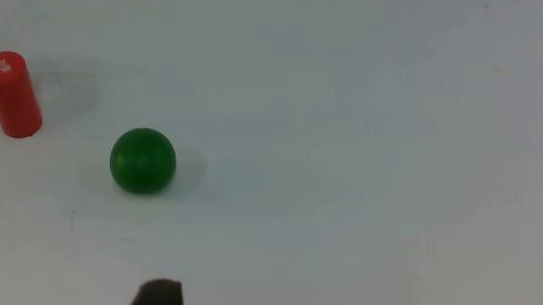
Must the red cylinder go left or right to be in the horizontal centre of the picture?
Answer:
Right.
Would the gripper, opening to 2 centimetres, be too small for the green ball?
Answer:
Yes.
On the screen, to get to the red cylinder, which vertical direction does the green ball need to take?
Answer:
Up.
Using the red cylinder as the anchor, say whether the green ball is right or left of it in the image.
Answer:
Right.
